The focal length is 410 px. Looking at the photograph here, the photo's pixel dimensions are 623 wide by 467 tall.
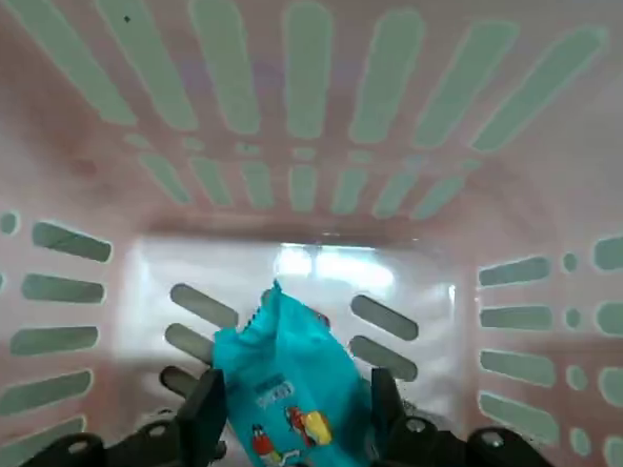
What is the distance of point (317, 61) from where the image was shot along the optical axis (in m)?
0.084

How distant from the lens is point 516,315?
0.144 m

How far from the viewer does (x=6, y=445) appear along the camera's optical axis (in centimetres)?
12.0

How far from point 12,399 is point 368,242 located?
142 millimetres

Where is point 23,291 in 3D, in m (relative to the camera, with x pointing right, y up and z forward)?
(-0.086, -0.018, 0.123)

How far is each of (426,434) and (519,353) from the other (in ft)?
0.203

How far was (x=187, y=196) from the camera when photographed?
167mm

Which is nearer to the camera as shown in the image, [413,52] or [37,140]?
[413,52]

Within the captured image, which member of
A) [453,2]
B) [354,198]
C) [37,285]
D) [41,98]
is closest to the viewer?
[453,2]

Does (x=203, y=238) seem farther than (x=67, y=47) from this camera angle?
Yes

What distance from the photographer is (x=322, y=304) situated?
18.6 cm

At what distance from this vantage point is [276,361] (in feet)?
0.478

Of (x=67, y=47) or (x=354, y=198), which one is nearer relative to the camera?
(x=67, y=47)

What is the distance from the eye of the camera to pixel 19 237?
0.121m

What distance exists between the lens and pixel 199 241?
0.190 metres

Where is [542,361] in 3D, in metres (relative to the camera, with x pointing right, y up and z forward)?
(0.074, -0.041, 0.128)

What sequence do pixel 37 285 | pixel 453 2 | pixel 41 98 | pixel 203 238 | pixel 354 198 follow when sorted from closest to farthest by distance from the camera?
pixel 453 2, pixel 41 98, pixel 37 285, pixel 354 198, pixel 203 238

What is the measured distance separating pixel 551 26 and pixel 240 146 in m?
0.083

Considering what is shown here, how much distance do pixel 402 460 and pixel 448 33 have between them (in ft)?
0.286

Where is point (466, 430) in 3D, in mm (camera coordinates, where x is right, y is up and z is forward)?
(66, -85, 170)

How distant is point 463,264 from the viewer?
181 mm

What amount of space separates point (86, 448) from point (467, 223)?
5.74 inches

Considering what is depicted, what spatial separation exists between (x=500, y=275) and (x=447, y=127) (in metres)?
0.078
